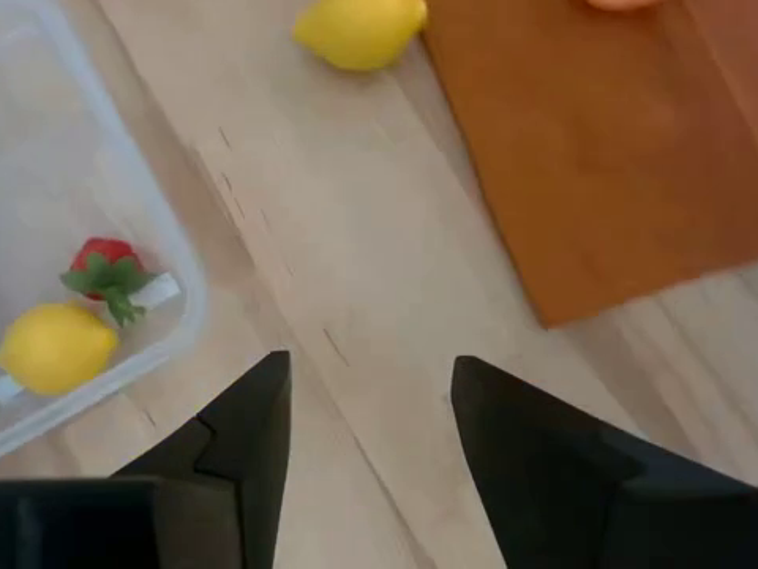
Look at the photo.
Which way — left or right — should the gripper slide to line up with the strawberry at (108, 275)?
Answer: left
quick one: does the yellow lemon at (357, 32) move right or left to get to the strawberry at (108, 275)?
Answer: left
Judging by the image, which way, down or up, should the yellow lemon go to reach the strawberry at (108, 275)?
Answer: down
Would the fingertips undershoot the level of the strawberry at (108, 275) were the gripper moved 5 cm forward along its axis?
Answer: yep
Does pushing the gripper 31 cm ahead make its fingertips overshoot the yellow lemon?
Answer: yep
